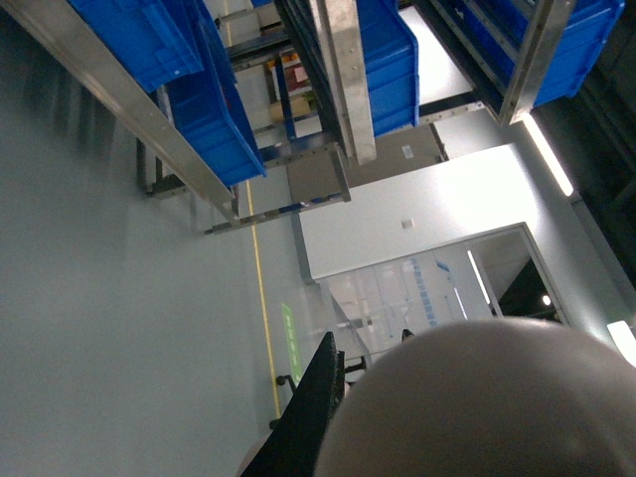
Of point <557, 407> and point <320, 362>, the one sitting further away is point <320, 362>.
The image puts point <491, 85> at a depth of 1.48 m.
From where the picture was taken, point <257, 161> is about 1.44 m away.
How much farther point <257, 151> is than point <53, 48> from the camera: 0.71 m.
